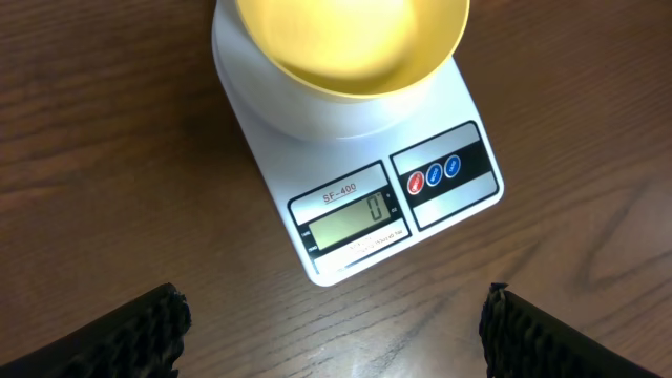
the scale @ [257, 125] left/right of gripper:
Left.
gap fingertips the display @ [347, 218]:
0.126 m.
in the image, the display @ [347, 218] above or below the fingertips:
Above.
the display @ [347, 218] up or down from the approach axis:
Down.
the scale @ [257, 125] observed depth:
0.213 m.
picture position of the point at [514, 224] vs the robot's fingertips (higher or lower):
Higher.
